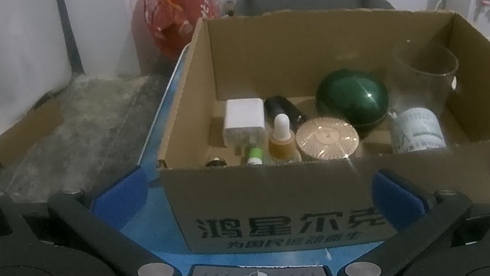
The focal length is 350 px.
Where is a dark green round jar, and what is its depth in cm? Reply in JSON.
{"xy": [352, 98], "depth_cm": 34.5}
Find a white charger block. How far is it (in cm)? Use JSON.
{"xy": [243, 120], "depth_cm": 35.5}
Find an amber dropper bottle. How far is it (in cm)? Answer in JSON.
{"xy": [282, 142], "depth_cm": 25.1}
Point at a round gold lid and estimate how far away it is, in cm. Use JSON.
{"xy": [327, 138], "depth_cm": 30.5}
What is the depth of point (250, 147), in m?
0.353
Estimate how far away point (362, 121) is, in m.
0.342
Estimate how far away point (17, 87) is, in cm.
103.3
